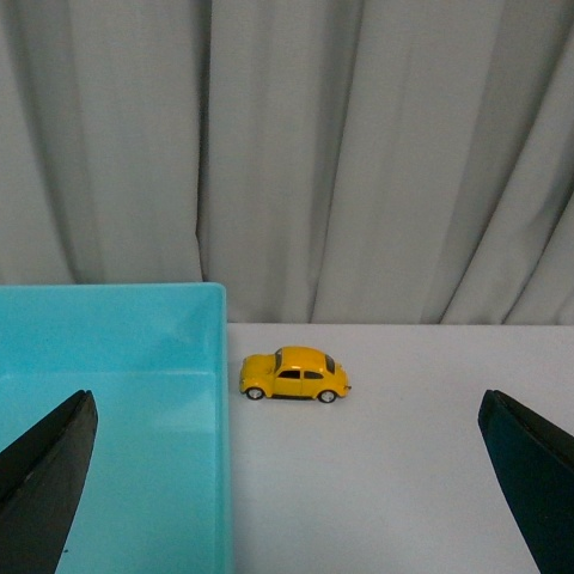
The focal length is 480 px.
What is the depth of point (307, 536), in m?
0.344
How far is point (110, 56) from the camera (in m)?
0.392
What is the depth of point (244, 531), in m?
0.345
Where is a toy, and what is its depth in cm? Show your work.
Location: (300, 371)
Opposite edges: (240, 372), (346, 375)
Size in pixels = √((346 - 240)² + (375 - 372)²) = 106 px
Real size ≈ 10.0 cm
Depth = focal length × real size / size in pixels = 480 × 10.0 / 106 = 45.3 cm
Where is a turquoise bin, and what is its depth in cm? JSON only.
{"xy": [11, 352], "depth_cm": 47.2}
